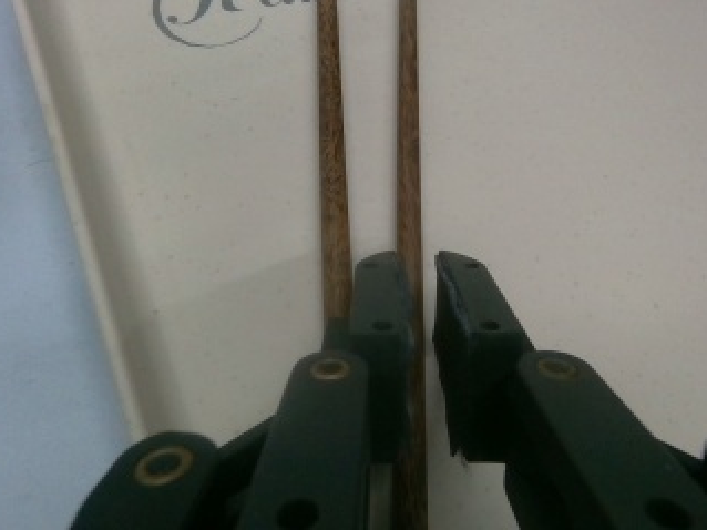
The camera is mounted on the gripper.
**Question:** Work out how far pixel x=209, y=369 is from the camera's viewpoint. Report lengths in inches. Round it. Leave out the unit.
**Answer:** 4

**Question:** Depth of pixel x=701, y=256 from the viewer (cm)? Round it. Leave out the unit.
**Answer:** 14

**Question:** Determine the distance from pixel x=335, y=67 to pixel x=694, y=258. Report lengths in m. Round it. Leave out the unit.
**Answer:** 0.12

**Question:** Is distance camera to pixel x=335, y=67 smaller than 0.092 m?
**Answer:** No.

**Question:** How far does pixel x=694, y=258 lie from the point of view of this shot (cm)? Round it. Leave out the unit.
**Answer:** 14

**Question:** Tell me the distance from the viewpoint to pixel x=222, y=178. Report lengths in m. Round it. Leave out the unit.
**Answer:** 0.12

